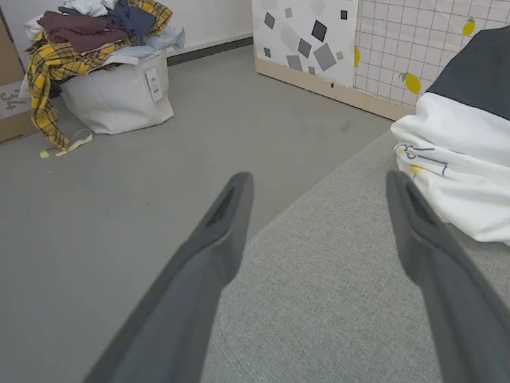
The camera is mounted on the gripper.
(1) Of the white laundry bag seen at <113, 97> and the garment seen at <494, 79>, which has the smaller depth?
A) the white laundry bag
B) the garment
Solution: B
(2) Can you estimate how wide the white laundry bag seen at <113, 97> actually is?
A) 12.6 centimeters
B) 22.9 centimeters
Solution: B
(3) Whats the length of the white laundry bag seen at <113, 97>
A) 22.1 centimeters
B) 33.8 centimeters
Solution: B
